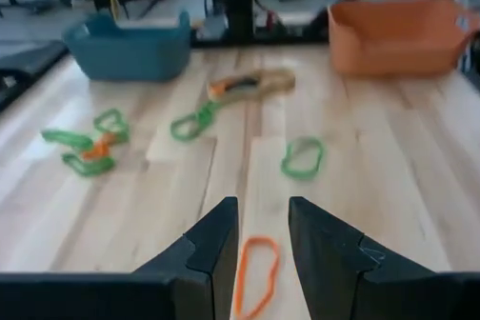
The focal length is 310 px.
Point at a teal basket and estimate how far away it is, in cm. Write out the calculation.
Location: (136, 53)
Endpoints: (69, 49), (190, 46)
Size in the image = √((190 - 69)² + (49 - 46)²) = 121 px
Physical size ≈ 19.7 cm
Distance = focal length · physical size / size in the image = 310 · 19.7 / 121 = 50.5 cm
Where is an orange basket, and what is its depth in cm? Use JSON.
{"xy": [399, 37], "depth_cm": 55.7}
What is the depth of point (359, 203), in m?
0.310
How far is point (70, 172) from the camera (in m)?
0.375
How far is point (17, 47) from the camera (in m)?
3.006
